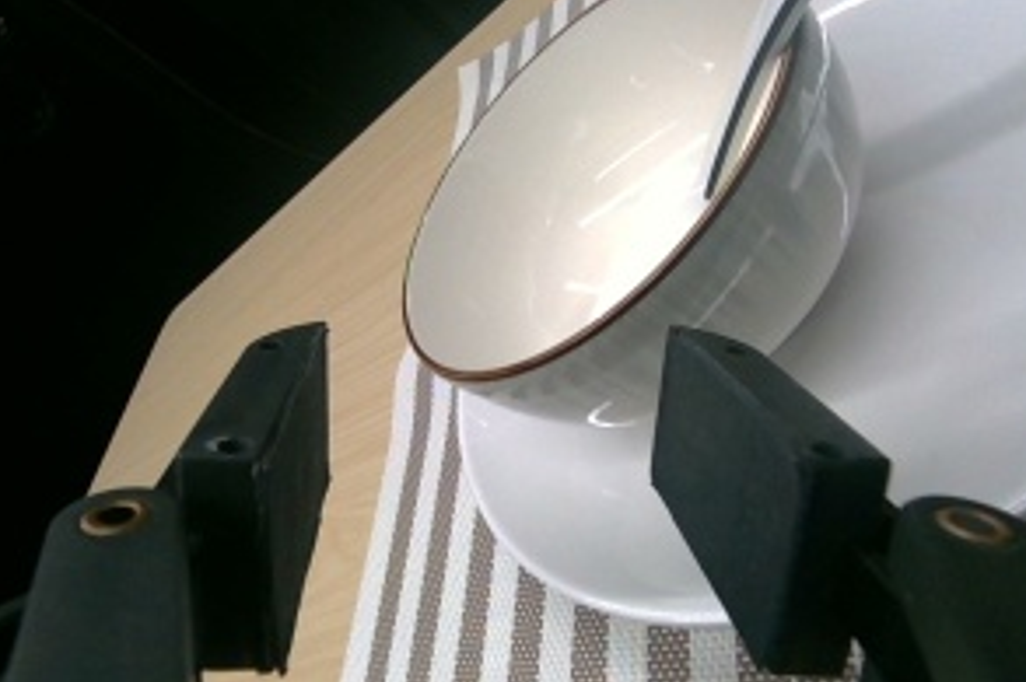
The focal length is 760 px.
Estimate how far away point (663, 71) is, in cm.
20.0
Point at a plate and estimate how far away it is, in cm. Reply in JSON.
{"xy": [975, 344], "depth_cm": 14.9}
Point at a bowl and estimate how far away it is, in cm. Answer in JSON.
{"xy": [583, 246], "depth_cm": 21.6}
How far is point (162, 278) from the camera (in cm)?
149.6
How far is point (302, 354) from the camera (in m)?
0.097
